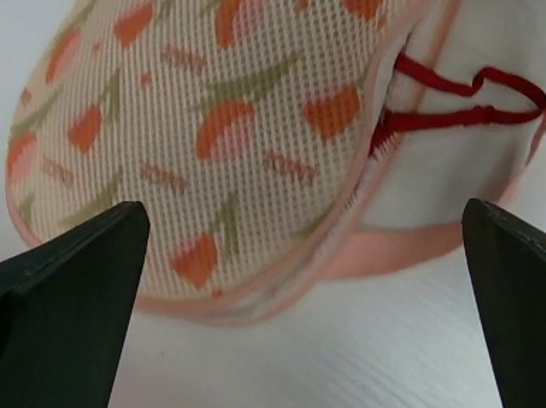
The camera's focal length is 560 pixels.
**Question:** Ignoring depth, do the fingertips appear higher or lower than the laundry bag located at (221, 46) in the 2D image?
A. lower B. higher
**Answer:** A.

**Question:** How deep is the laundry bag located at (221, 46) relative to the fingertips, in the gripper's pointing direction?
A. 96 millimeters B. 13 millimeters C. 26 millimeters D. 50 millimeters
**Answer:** A.

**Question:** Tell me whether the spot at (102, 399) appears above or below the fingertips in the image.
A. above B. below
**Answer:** B.

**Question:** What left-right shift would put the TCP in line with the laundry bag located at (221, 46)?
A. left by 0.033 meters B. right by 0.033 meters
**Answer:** A.

